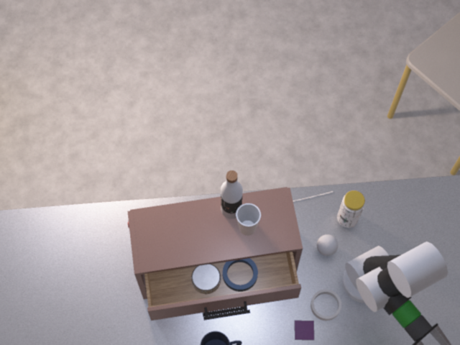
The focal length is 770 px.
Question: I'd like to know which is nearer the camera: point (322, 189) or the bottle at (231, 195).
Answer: The bottle at (231, 195) is closer.

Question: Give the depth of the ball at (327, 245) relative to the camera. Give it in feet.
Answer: Maybe 7.8 ft.

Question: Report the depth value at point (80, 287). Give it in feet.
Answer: Estimated at 7.8 ft.

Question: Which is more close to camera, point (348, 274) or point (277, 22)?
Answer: Should be point (348, 274).

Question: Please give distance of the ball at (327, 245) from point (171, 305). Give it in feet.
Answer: About 1.8 ft, straight-line.

